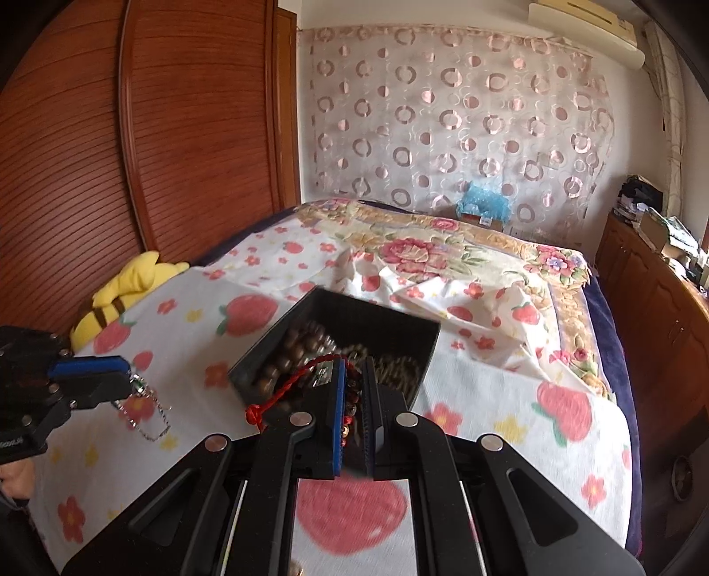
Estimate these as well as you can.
### Guess how far the point at (181, 383) is from the lens.
[a] 381 mm
[b] 233 mm
[b]

### Camera distance of the point at (414, 167)?
[a] 9124 mm
[b] 5286 mm
[c] 3062 mm
[d] 1774 mm
[d]

### Camera distance of the point at (497, 299)?
[a] 1385 mm
[b] 707 mm
[b]

### What's the camera depth reading for the point at (376, 233)?
[a] 534 mm
[b] 1174 mm
[b]

